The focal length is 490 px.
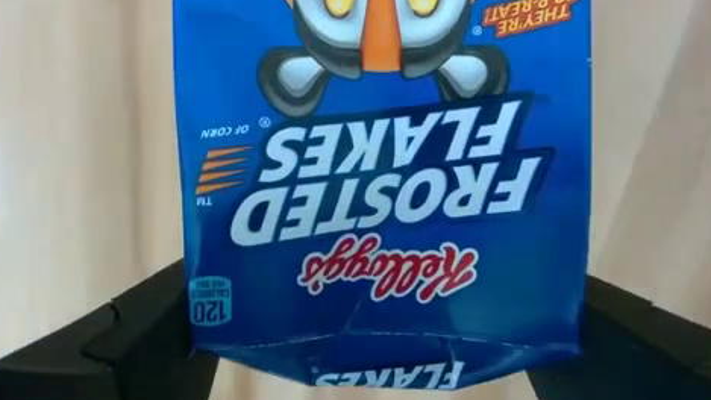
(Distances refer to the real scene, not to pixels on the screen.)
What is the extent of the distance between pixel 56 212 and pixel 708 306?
1.082 ft

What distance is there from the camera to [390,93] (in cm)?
8.0

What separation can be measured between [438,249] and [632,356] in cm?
3.0

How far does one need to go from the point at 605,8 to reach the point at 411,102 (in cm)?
16.4

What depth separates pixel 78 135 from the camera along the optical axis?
0.745 ft

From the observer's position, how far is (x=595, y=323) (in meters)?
0.078

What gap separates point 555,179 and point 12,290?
293 millimetres

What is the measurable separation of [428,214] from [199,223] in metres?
0.037

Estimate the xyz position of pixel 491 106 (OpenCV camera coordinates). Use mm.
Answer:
(22, -15, 81)

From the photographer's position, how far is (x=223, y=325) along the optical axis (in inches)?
3.13

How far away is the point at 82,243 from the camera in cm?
25.0

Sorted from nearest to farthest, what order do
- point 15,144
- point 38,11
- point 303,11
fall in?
point 303,11
point 38,11
point 15,144

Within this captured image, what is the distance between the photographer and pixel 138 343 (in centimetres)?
6.3

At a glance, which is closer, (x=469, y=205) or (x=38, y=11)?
(x=469, y=205)

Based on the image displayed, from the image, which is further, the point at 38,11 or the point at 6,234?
the point at 6,234

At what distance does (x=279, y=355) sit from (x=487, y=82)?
2.20 inches

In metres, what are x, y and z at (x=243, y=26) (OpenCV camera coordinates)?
(-0.019, -0.029, 0.079)

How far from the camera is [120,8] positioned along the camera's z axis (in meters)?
0.204

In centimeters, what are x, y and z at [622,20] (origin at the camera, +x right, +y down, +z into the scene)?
(10.8, -7.3, 20.2)

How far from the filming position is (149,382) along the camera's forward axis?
0.066 metres

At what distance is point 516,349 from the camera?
0.082 meters

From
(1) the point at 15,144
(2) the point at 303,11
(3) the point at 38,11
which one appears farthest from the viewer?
(1) the point at 15,144

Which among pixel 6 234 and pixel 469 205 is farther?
pixel 6 234
